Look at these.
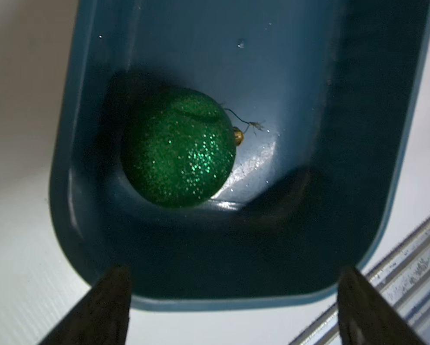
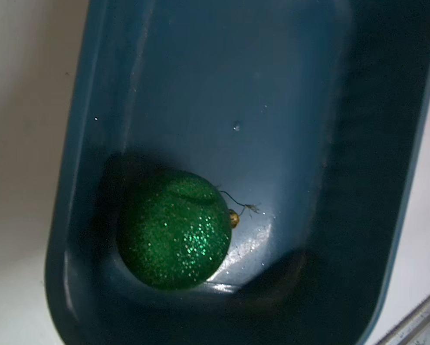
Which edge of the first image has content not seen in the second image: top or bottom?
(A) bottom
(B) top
(A) bottom
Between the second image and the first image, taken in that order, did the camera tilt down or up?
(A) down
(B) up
(A) down
